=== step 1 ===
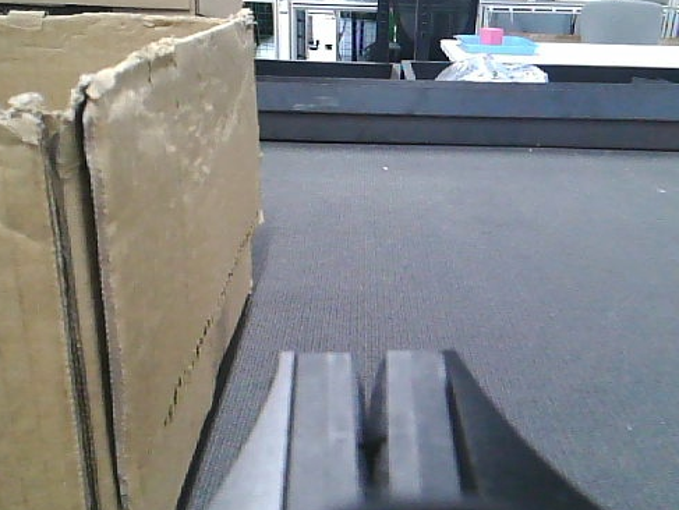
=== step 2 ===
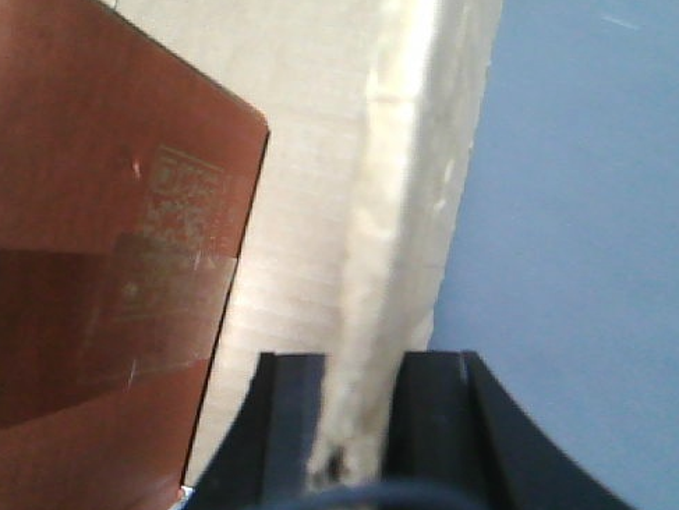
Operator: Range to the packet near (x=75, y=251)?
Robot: 169 millimetres
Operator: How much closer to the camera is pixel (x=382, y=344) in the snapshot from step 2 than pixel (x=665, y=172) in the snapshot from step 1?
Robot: 711 millimetres
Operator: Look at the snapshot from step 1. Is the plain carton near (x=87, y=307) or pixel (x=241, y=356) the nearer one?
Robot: the plain carton near (x=87, y=307)
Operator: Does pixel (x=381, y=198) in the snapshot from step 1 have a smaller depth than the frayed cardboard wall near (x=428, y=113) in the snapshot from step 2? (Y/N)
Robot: N
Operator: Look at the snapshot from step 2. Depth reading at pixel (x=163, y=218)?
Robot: 208 millimetres
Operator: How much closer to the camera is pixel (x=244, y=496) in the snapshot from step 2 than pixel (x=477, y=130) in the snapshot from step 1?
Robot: 825 millimetres
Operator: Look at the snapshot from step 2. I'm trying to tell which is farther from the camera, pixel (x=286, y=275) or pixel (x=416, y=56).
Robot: pixel (x=286, y=275)
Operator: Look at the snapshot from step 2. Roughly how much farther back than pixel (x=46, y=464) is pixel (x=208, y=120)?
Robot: 37 millimetres
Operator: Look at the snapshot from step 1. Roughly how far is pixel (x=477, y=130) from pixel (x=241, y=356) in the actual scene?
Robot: 576 millimetres
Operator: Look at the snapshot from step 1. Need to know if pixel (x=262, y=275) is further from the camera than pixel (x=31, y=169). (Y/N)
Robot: Y
